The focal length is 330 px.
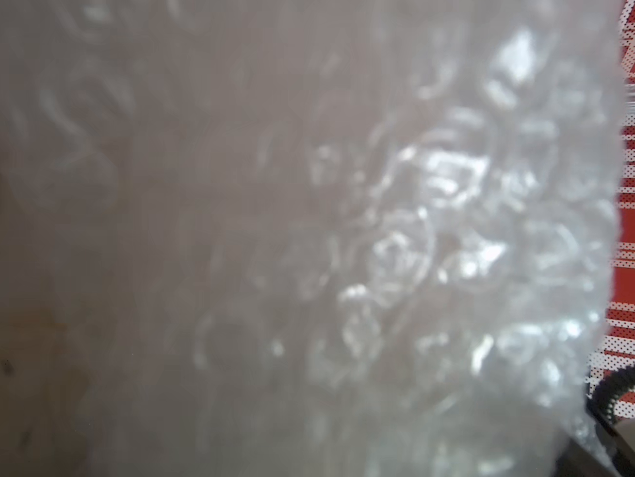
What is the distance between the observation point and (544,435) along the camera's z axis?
70 mm

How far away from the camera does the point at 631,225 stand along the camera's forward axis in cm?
54.8

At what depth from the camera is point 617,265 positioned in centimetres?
54.7

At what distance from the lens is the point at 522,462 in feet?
0.228
